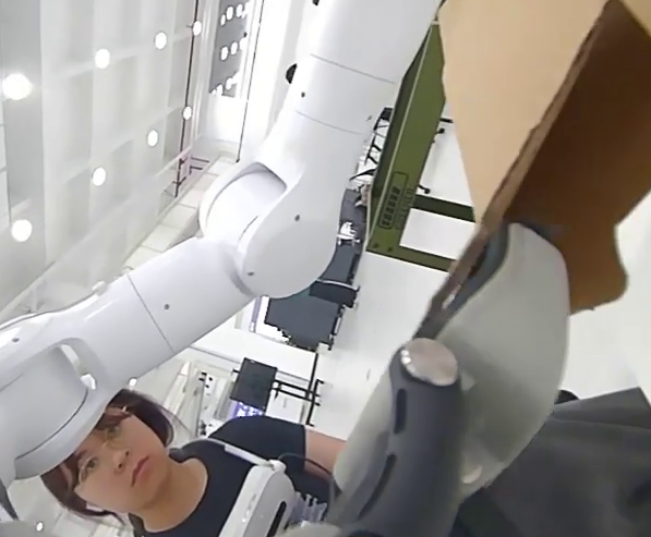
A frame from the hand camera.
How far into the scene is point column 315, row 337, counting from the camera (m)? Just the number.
5.23

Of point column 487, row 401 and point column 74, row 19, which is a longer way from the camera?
point column 74, row 19

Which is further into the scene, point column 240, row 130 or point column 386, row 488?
point column 240, row 130

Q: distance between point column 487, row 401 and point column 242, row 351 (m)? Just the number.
5.93

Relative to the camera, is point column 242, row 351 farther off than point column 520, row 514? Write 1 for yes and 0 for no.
1

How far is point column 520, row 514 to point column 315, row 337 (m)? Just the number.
4.67

